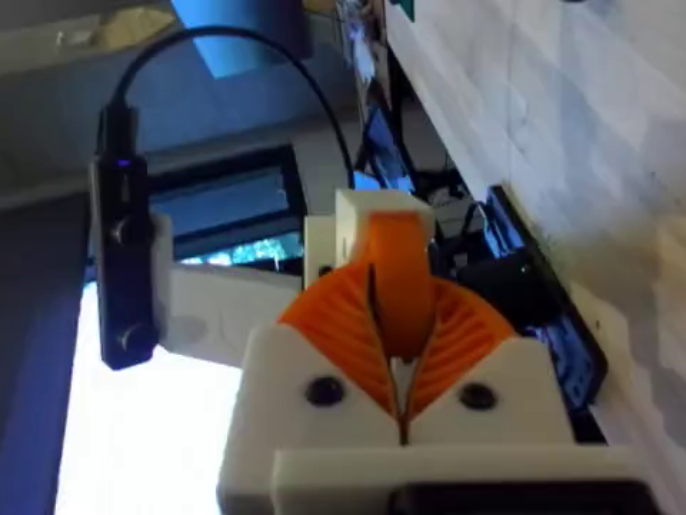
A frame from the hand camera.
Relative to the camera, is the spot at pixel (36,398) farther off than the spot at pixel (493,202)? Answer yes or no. yes
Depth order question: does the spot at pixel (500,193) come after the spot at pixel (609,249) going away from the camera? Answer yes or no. yes
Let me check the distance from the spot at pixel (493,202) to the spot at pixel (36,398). approximately 2.040m
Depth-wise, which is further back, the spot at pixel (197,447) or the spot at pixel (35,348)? the spot at pixel (35,348)
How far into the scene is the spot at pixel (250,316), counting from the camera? approximately 0.329m
